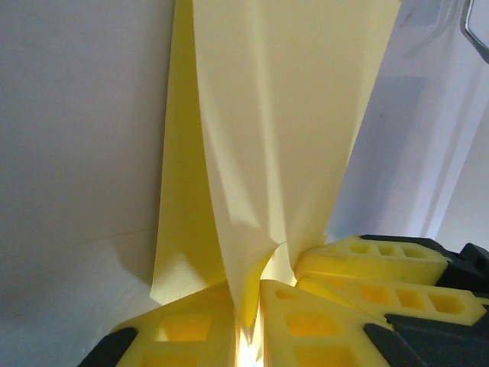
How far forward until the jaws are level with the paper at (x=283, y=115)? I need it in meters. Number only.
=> 0.026
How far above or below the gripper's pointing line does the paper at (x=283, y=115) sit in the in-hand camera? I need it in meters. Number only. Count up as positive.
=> +0.050
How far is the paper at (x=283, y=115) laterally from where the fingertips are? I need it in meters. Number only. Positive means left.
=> -0.010
